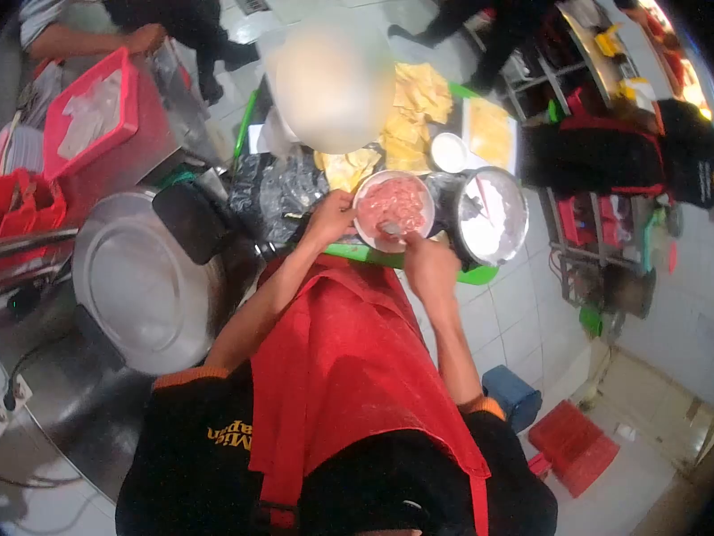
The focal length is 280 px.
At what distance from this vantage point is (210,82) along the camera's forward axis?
96.7 centimetres

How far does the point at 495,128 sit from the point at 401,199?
1.201ft

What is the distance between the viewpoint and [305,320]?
0.37m

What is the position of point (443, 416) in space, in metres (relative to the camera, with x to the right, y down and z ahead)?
(0.093, 0.153, 0.247)

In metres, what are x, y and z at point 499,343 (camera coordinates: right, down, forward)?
(1.101, 0.565, 1.842)

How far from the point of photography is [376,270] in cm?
71.8

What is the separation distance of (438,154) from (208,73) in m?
1.19

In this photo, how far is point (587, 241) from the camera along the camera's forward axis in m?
1.40

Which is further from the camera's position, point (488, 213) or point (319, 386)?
point (488, 213)

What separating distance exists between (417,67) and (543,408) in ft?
10.42

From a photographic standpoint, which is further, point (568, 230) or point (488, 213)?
point (568, 230)

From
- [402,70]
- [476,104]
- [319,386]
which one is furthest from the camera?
[476,104]

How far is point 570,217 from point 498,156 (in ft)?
4.38

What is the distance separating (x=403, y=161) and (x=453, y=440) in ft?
1.78

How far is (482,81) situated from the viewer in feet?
4.45

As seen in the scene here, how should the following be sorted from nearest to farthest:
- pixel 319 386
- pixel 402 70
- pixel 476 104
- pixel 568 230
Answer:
pixel 319 386, pixel 402 70, pixel 476 104, pixel 568 230

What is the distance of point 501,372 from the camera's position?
1.80m

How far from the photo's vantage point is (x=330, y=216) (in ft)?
1.53

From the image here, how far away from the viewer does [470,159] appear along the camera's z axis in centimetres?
57.9

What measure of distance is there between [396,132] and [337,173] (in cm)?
17.0

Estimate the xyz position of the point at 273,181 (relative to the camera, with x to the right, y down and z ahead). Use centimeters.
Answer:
(-17.3, -18.2, 53.8)

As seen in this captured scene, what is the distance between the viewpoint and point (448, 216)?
61.3cm
